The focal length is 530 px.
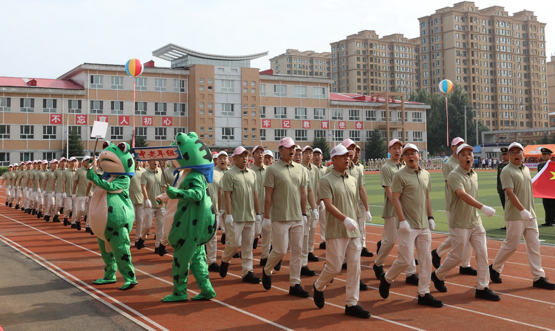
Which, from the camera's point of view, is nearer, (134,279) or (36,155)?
(134,279)

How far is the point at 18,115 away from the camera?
55281mm

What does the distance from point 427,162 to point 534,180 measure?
2221 inches

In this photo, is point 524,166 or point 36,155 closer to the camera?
point 524,166

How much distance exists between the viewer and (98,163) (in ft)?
29.2

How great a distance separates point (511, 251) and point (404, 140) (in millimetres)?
69720

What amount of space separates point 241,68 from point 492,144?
128 ft

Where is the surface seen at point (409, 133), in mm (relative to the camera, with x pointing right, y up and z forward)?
(19564, 4788, 78062)

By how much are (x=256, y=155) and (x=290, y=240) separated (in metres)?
2.12

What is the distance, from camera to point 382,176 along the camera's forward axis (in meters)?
9.34

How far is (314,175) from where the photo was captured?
11.0 meters

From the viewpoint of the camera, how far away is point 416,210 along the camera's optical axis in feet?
23.7

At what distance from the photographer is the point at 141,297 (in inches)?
302

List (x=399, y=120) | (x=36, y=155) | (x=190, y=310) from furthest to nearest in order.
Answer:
(x=399, y=120) → (x=36, y=155) → (x=190, y=310)

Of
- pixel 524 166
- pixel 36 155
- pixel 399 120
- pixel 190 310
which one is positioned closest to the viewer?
pixel 190 310

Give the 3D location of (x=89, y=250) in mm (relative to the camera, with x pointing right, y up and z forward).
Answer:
(-4316, -1949, 12133)

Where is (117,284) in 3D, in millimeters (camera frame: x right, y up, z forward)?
(-2620, -1943, 8641)

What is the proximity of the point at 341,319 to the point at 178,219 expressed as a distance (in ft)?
8.52

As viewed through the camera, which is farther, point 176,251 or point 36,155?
point 36,155

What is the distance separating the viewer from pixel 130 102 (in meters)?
60.0

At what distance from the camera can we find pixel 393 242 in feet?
28.6

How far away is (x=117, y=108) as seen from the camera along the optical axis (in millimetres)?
59531

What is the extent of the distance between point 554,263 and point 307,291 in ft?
15.8
